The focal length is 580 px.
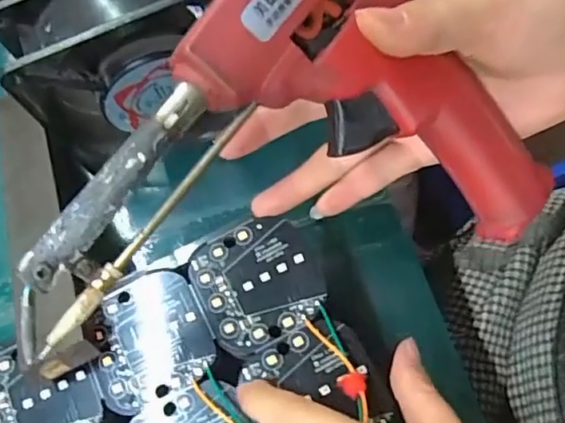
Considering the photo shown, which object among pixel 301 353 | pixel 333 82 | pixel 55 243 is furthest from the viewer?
pixel 301 353

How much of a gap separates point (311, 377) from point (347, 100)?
11.4 cm

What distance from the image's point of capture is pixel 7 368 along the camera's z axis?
255 mm

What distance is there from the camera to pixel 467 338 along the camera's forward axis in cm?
39.9

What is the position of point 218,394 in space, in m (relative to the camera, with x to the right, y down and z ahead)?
(-0.027, 0.077, 0.241)

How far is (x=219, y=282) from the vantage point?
25.8cm

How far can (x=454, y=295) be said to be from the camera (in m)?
0.428

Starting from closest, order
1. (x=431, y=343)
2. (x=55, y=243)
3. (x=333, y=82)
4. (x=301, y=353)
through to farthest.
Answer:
1. (x=55, y=243)
2. (x=333, y=82)
3. (x=301, y=353)
4. (x=431, y=343)

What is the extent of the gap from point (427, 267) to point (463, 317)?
0.167 ft

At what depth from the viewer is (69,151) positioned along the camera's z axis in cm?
31.7

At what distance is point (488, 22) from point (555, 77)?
0.049 m

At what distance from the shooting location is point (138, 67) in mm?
273

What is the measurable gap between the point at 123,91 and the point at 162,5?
0.183 ft

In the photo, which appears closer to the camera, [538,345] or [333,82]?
[333,82]

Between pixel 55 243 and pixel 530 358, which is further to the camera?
pixel 530 358

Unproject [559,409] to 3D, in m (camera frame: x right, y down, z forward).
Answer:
(0.158, 0.113, 0.338)

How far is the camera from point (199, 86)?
0.188 m

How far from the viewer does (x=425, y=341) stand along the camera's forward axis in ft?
0.986

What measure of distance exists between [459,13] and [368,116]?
46mm

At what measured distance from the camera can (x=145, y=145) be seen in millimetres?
185

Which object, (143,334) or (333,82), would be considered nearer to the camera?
(333,82)

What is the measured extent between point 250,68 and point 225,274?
10.4cm

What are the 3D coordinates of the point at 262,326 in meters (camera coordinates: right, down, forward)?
(-0.009, 0.050, 0.250)
